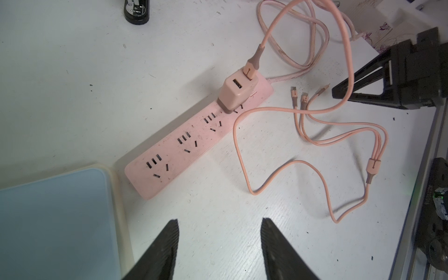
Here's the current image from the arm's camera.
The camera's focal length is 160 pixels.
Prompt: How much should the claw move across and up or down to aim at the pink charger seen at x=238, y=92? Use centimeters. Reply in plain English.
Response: Along its own axes, the gripper should go toward the pink charger seen at x=238, y=92 by 1.9 cm to the right and 5.1 cm up.

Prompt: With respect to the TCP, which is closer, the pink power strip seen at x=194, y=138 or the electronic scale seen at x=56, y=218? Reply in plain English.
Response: Comparing distances from the fingertips to the pink power strip seen at x=194, y=138 and to the electronic scale seen at x=56, y=218, the shorter one belongs to the pink power strip.

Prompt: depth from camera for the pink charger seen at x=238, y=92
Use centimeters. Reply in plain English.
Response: From the viewpoint of this photo, the pink charger seen at x=238, y=92 is 17.6 cm away.

